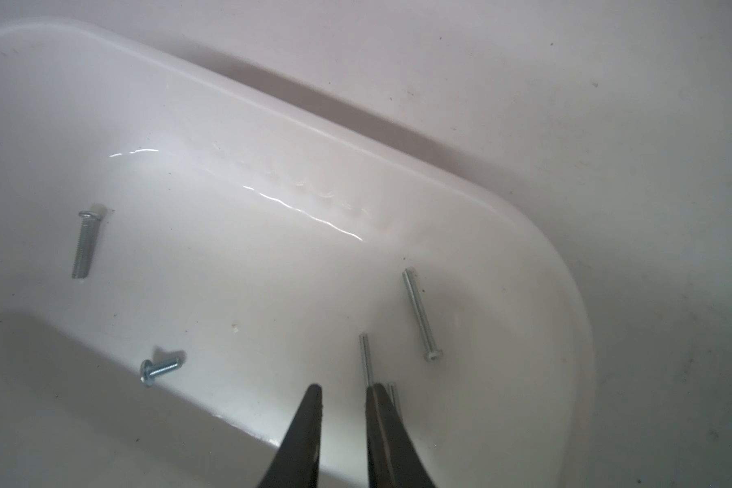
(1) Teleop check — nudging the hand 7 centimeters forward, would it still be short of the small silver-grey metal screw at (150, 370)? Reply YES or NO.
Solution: NO
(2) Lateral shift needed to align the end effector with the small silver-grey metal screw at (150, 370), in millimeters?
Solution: 97 millimeters left or so.
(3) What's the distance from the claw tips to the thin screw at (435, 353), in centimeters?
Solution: Something like 6.5 centimeters.
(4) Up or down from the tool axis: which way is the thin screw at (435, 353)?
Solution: Go down.
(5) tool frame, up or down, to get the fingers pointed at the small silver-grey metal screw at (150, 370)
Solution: Move down.
